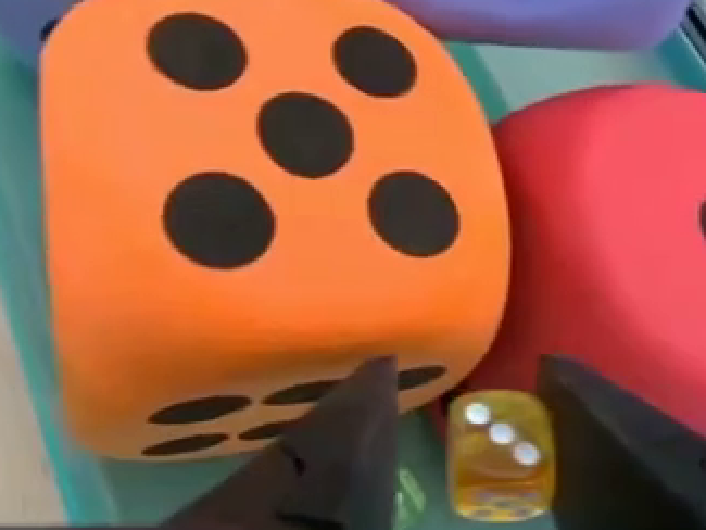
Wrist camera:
The fingertips will meet the small yellow die after a gripper-frame move of 0.4 centimetres to the right, 0.6 centimetres down and 1.1 centimetres back.
